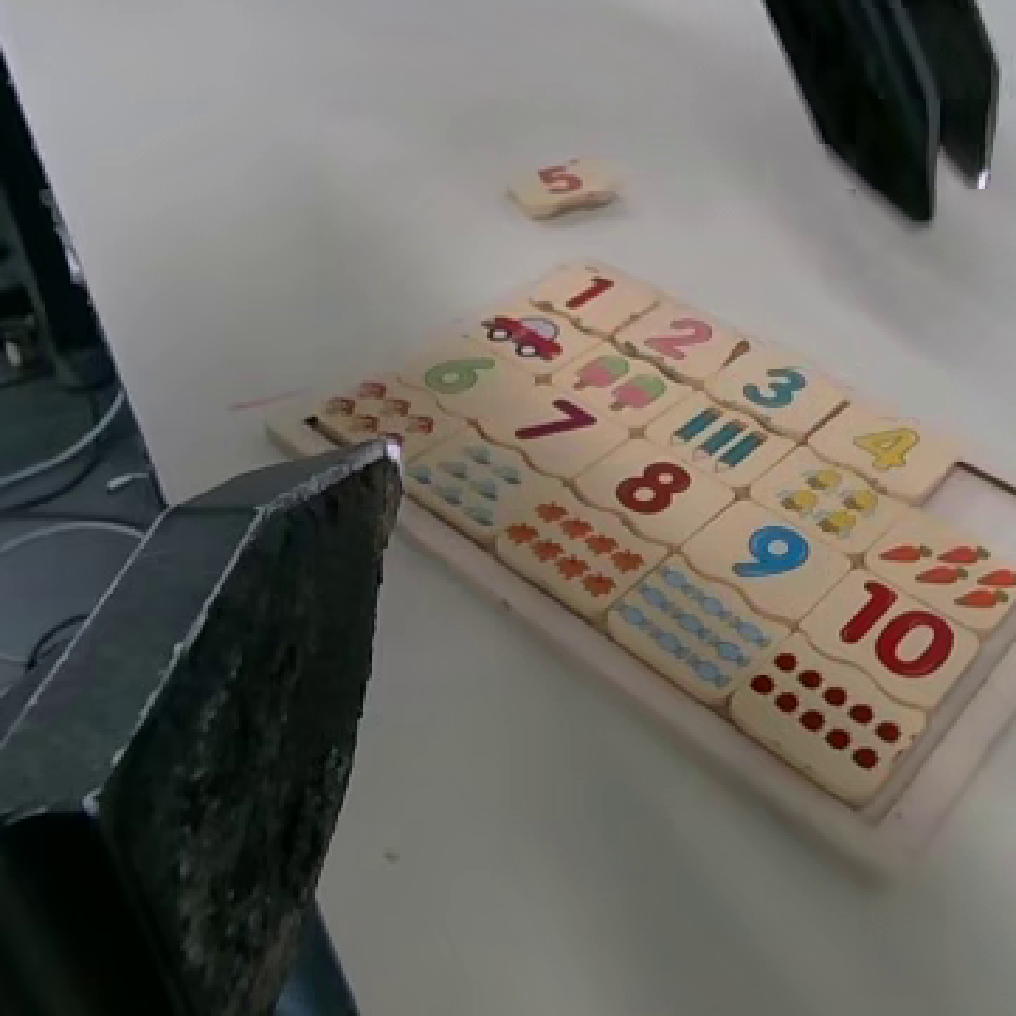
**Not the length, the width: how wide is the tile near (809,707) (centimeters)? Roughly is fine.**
3 cm

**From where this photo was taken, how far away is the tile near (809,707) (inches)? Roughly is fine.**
9 in

